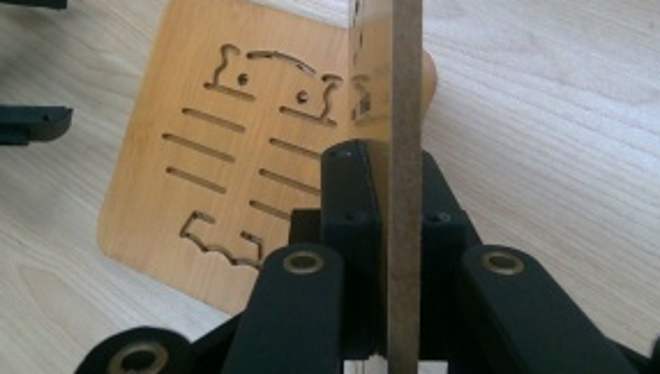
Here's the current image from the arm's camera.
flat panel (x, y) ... 225,178
